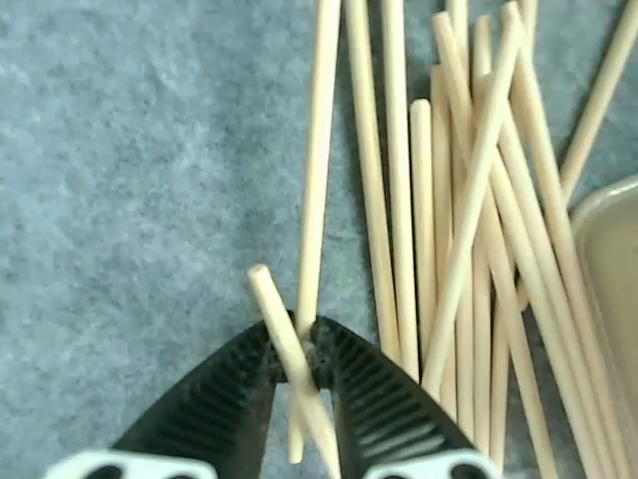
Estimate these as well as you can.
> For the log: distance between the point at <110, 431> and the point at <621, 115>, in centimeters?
19.4
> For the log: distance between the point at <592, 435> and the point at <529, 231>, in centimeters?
7.8
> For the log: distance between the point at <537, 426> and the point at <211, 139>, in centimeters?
14.4
